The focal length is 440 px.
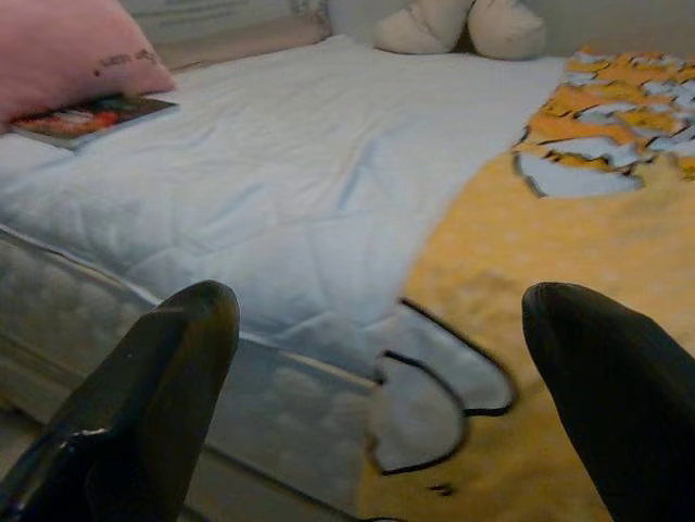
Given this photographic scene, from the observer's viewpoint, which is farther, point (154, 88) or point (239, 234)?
point (154, 88)

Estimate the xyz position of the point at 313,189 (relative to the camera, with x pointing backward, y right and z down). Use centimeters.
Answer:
(-49.4, -3.8, -7.7)

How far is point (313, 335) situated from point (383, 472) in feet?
0.43

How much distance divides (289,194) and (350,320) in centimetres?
18.1

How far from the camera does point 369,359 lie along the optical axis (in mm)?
365

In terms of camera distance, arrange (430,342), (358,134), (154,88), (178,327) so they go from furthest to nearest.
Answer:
(154,88)
(358,134)
(430,342)
(178,327)

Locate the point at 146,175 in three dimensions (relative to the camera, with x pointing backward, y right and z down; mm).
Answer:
(-532, -243, -101)

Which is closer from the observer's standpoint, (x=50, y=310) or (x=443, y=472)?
(x=443, y=472)

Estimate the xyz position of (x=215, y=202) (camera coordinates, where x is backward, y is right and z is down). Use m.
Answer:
(-0.484, -0.144, -0.061)

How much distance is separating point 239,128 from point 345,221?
1.063 ft

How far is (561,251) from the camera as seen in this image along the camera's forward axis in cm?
35.0

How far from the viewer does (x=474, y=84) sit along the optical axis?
909 millimetres

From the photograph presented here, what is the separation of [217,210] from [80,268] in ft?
0.58

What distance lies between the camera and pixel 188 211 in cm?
47.8

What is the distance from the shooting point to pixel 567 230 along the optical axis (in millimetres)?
375

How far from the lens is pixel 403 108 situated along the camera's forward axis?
2.489 feet

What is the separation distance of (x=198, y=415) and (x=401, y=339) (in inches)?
11.49

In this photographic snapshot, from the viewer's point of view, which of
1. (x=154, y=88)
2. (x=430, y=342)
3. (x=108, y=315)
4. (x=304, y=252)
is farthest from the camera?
(x=154, y=88)

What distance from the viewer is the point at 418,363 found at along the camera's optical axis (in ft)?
1.13

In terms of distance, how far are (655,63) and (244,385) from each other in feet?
3.85

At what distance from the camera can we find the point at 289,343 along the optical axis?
0.39m

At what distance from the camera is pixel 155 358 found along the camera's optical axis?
6.6 centimetres

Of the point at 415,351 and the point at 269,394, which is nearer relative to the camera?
the point at 415,351
